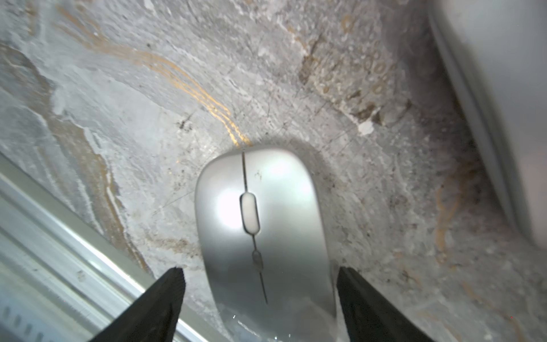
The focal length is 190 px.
The distance from the camera to the silver mouse located at (263, 224) is 8.3 cm.
Seen from the camera, point (238, 86) lies at a depth of 8.8 cm.
Comparing point (467, 103) and the aluminium rail located at (59, 237), the smaller distance from the camera belongs to point (467, 103).
Between point (192, 93) and point (117, 191), the one that lies farther from the camera is point (117, 191).
Along the camera's viewing axis, point (384, 28) is 7.4 cm out.
In this image, the depth of point (105, 60) is roughly 9.6 cm.
